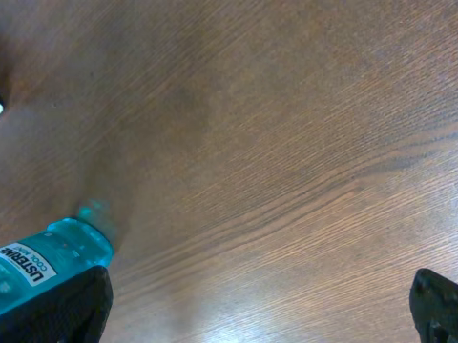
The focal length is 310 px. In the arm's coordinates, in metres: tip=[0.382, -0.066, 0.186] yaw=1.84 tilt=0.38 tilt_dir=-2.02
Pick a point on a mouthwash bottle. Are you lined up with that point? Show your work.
Mouthwash bottle: at (5, 275)
Going straight down, the gripper lands at: (322, 172)
Offset right in the picture ~ -0.252 m
Offset up in the picture ~ -0.087 m
Picture right, in the arm's axes = (cos(yaw), sin(yaw)) = (cos(1.84), sin(1.84)) = (-0.266, 0.964)
Picture up, in the arm's axes = (-sin(yaw), cos(yaw)) = (-0.964, -0.266)
Move = offset right * picture right + offset up * picture up = -0.252 * (-0.266, 0.964) + (-0.087) * (-0.964, -0.266) = (0.151, -0.220) m
Target = tip + move = (0.382, -0.066) + (0.151, -0.220) = (0.533, -0.286) m
Length of the move = sqrt(0.151**2 + (-0.220)**2) = 0.267 m
Lined up (within 0.02 m)? 0.267 >= 0.02, so no
